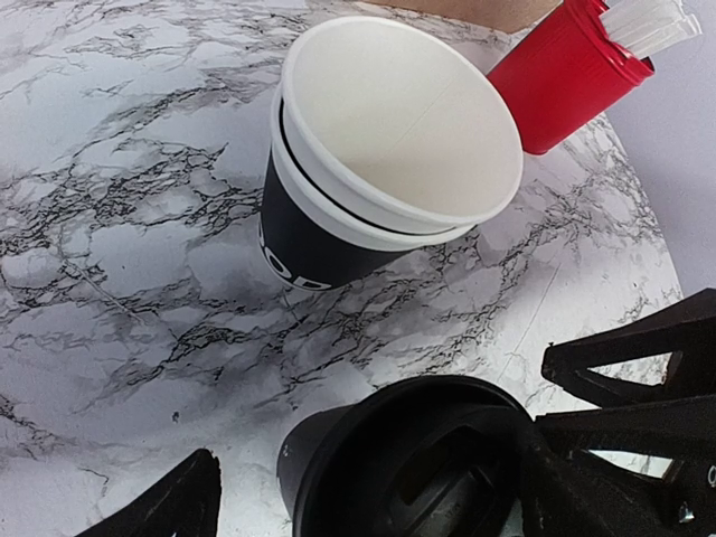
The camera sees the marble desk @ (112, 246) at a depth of 173 millimeters.
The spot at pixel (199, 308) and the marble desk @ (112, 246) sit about 61 millimeters from each other.
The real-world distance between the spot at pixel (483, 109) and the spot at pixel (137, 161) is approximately 192 millimeters.
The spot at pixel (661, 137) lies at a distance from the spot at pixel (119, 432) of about 771 millimeters.
